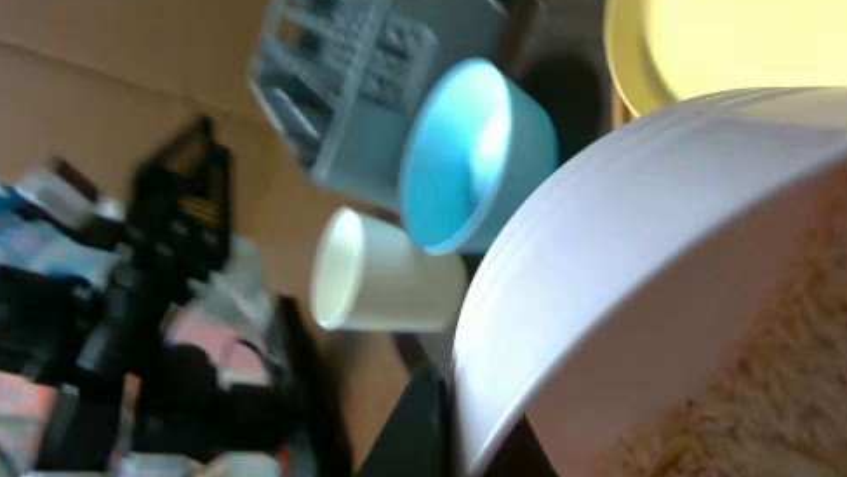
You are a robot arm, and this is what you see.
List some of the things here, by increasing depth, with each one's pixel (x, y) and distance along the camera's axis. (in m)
white cup: [367, 274], 0.329 m
light blue cup: [479, 145], 0.397 m

